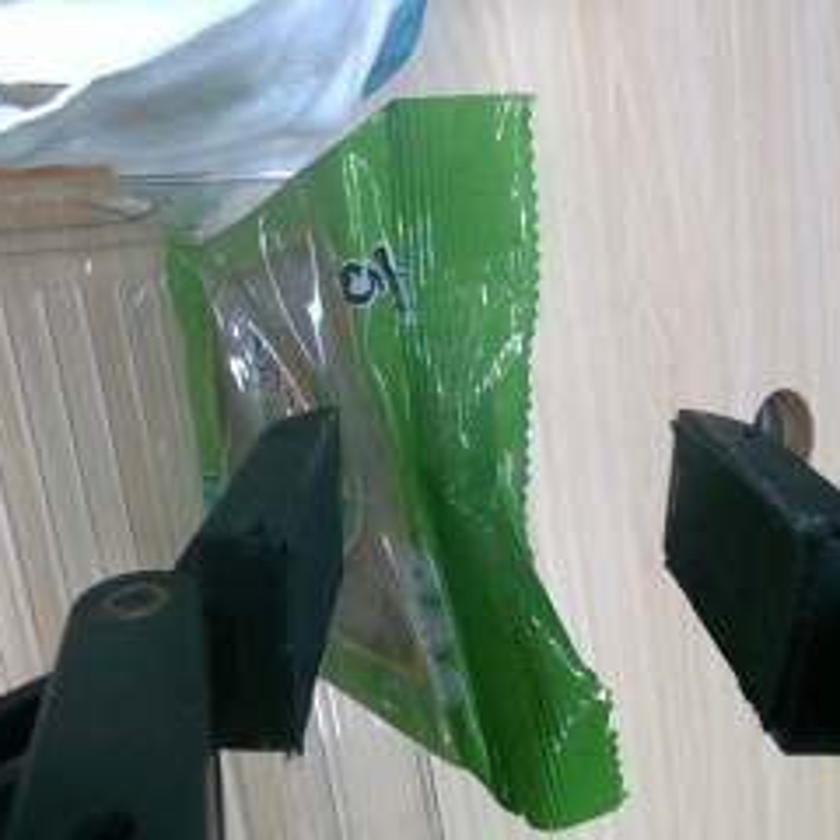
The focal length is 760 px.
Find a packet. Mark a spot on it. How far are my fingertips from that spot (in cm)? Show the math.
Where the fingertips would meet: pixel (499, 463), depth: about 11.2 cm
Packet: pixel (355, 299), depth: about 11.7 cm
Ahead = object depth - fingertip depth = 11.7 - 11.2 = 0.5 cm
Right of the fingertips: about -2.2 cm
Down from the fingertips: about -2.5 cm
Straight-line distance = sqrt(ahead^2 + right^2 + down^2) = sqrt(0.5^2 + (-2.2)^2 + (-2.5)^2) = 3.4 cm
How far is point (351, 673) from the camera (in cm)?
16.0
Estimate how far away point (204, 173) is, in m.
0.17
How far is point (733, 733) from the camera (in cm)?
36.7
